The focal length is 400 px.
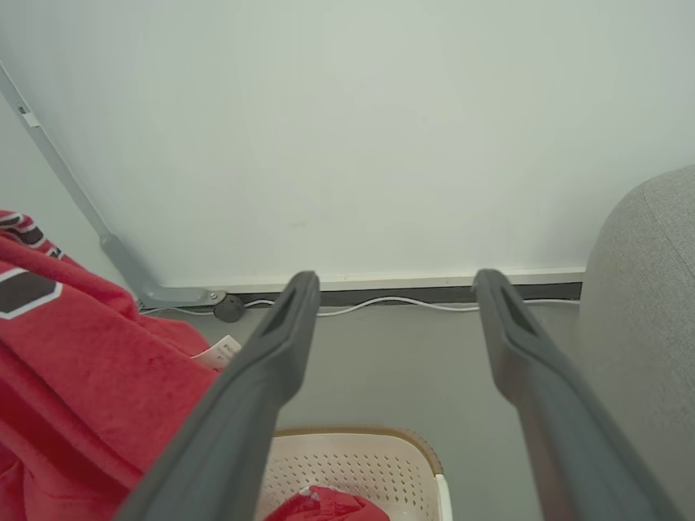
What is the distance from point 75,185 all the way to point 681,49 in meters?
0.896

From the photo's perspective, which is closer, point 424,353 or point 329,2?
point 329,2

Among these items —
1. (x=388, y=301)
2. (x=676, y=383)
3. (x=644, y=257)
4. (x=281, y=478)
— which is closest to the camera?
(x=676, y=383)

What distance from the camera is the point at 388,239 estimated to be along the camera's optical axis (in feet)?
2.154

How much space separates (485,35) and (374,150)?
0.663 ft

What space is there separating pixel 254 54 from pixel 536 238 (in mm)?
476

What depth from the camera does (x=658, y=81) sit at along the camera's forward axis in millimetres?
422

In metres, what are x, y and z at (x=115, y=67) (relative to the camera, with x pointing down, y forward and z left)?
(-0.272, 0.578, 0.326)

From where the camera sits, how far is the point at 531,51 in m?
0.438

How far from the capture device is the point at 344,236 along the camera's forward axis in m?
0.673

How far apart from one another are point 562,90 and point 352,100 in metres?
0.262

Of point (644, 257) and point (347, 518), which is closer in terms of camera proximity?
point (644, 257)

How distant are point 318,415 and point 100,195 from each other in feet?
1.755

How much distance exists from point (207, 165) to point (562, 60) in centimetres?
52.0

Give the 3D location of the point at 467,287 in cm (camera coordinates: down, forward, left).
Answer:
(4.5, 66.2, -20.3)

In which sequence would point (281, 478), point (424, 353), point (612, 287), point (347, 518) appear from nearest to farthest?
point (612, 287), point (347, 518), point (281, 478), point (424, 353)

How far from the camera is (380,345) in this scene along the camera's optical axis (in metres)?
0.658

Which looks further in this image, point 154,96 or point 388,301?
point 388,301

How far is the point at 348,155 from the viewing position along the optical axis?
58.1 cm

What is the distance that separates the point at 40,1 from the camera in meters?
0.538

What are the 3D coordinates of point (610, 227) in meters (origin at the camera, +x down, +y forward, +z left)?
(-0.033, 0.385, -0.268)

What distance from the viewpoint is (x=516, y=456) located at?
0.469m

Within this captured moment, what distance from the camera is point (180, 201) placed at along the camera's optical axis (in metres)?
0.703
